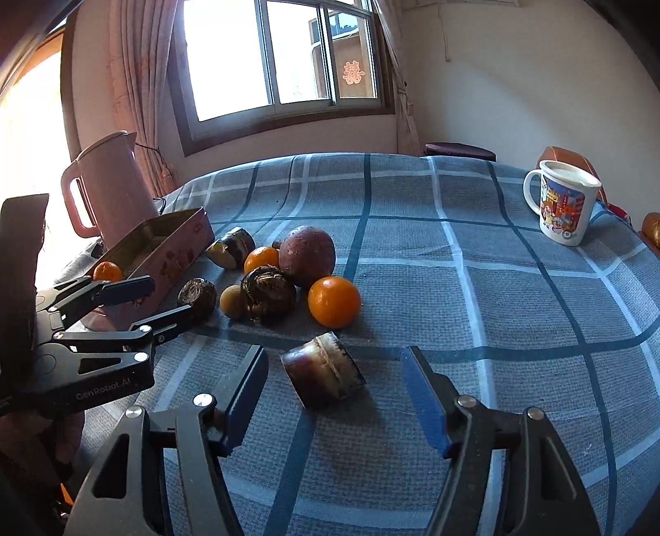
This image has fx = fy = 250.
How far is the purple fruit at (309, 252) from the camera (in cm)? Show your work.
True span ≈ 4.7 cm
Endpoints: (281, 269), (332, 240)
Span in pixels = √((332 − 281)² + (269 − 240)²) = 59 px
Distance from the camera = focal length × true span ÷ span in pixels = 250 × 4.7 ÷ 59 = 19.9 cm
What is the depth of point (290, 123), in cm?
129.0
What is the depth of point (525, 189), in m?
0.28
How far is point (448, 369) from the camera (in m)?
0.14
